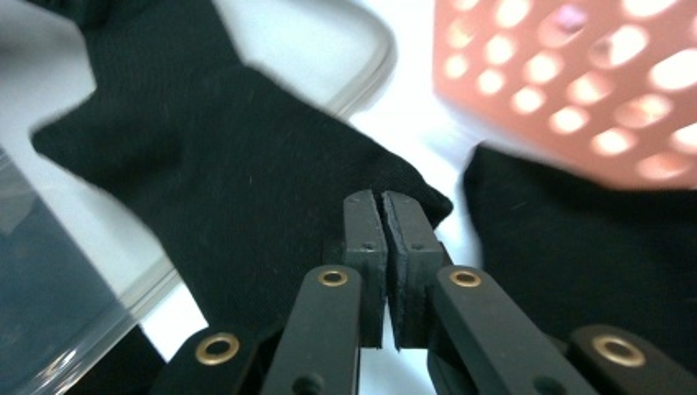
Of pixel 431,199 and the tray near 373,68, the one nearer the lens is pixel 431,199.
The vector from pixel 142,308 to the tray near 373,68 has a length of 140 mm.
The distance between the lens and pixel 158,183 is 134 mm.
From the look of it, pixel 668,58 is 86 mm from the camera.
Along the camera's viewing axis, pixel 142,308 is 129 mm out.
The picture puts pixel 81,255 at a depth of 142 mm.
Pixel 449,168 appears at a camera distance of 143 mm.
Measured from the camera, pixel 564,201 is 127 mm away.
